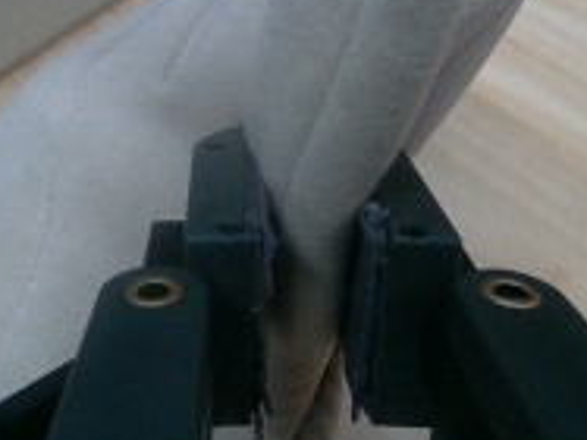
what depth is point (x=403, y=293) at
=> I'd estimate 3.1 inches.
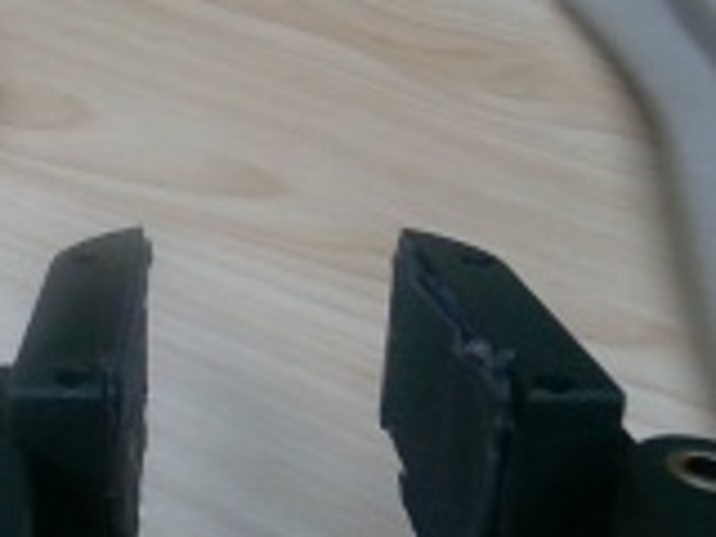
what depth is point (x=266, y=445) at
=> I'd estimate 7.1 inches.
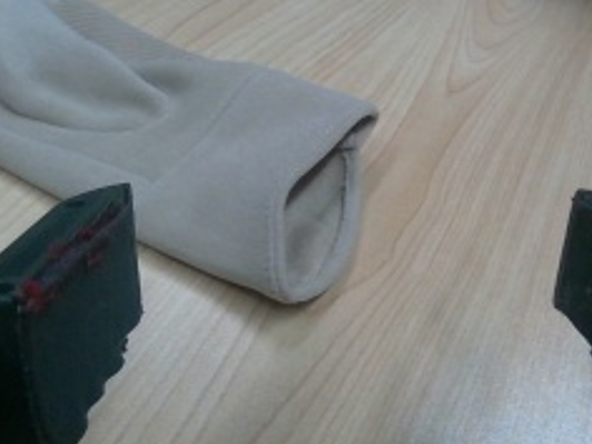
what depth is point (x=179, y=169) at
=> I'd estimate 7.0 inches.
